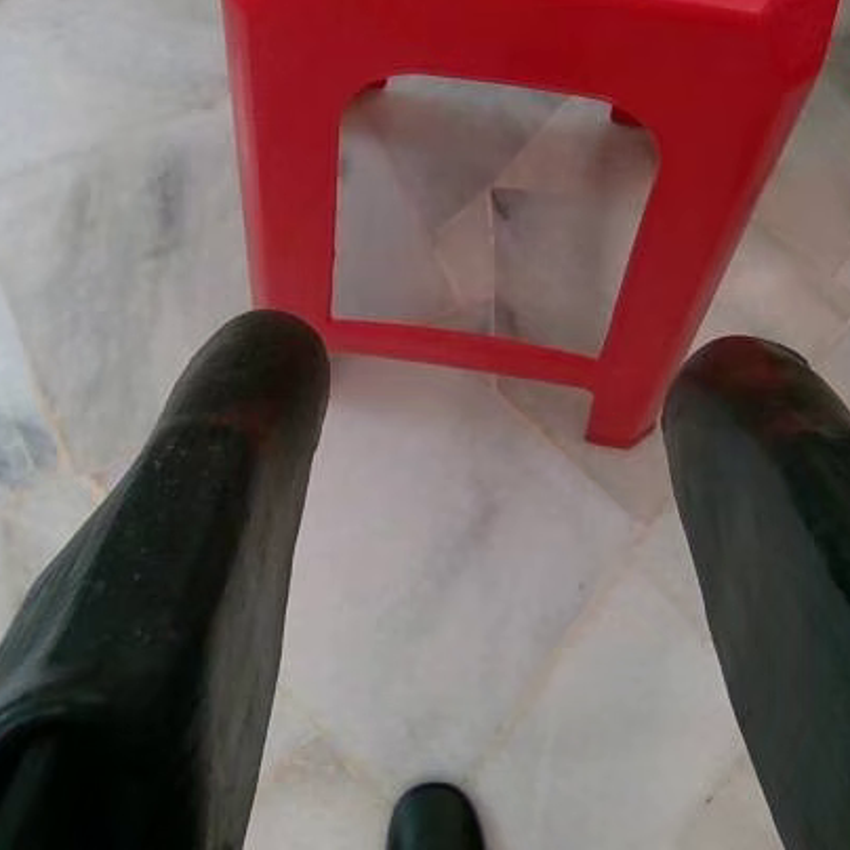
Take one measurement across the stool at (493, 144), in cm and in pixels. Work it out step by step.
Physical span ≈ 28.0 cm
Edge pixels: (238, 144), (783, 144)
Span in pixels = 783 - 238 = 545 px
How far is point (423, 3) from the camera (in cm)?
35.3
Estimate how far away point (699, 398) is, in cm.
9.7
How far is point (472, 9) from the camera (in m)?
0.352
